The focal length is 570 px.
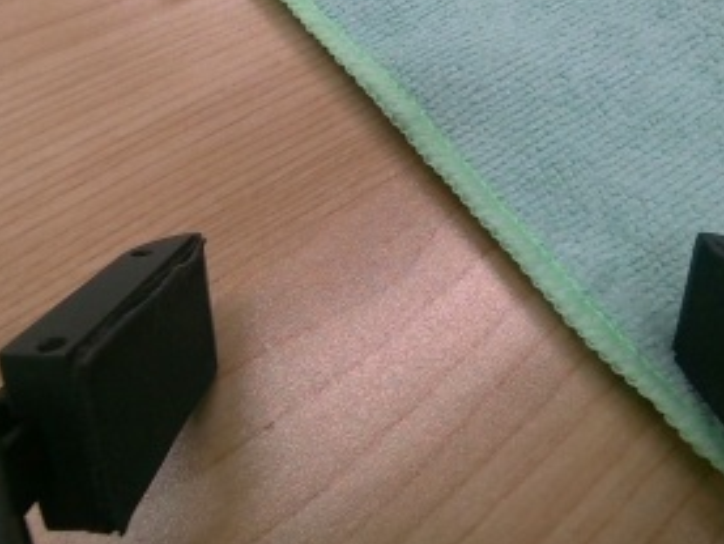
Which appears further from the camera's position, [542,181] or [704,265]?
[542,181]

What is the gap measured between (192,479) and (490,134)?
0.265ft

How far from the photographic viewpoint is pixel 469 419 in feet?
0.313

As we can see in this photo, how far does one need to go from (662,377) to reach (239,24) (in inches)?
4.72

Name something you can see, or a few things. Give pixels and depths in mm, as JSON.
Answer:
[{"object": "cloth", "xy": [704, 87], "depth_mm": 112}]

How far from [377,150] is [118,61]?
0.212 feet

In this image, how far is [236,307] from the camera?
0.107 m

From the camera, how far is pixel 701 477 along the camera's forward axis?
0.089 meters

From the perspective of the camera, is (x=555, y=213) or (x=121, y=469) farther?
(x=555, y=213)

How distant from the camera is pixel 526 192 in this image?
0.333 feet

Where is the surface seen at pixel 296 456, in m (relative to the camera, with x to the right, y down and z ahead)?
(-0.011, 0.031, 0.095)

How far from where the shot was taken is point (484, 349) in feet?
0.329

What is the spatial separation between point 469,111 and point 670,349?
5.8cm

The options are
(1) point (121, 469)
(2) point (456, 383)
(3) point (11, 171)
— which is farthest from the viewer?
(3) point (11, 171)

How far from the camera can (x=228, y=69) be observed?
132mm

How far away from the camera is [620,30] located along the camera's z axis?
0.399 ft

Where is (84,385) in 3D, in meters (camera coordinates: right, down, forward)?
(-0.029, 0.012, 0.063)

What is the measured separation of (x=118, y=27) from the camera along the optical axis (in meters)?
0.139
